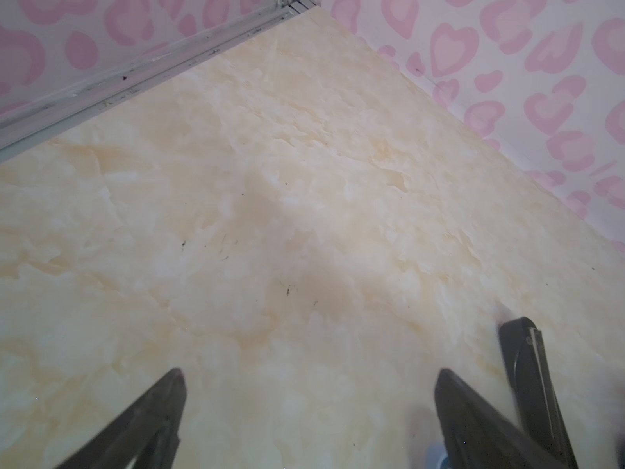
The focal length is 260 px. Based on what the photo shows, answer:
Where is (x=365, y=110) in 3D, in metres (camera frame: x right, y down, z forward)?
(0.075, -0.167, 0.379)

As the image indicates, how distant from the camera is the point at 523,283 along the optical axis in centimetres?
34.1

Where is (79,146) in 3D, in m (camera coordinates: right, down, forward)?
(-0.200, -0.070, 0.219)

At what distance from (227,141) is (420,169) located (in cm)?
25.7

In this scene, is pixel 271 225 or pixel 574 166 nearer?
pixel 271 225

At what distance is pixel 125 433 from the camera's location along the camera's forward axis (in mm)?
65

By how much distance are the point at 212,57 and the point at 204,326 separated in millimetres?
299

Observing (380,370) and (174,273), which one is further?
(380,370)

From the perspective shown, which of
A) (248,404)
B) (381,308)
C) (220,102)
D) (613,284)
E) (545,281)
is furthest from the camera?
(613,284)

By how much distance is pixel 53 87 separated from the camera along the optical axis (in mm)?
273

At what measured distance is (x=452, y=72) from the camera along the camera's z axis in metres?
0.453

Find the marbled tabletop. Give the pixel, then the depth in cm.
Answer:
[266, 203], 25.9 cm

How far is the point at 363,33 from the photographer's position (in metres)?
0.483

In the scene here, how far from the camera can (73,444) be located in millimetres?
148

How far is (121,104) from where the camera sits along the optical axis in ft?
0.819

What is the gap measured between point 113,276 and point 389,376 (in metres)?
0.234

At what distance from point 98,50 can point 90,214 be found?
0.213 meters

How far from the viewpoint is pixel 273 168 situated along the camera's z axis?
280 millimetres
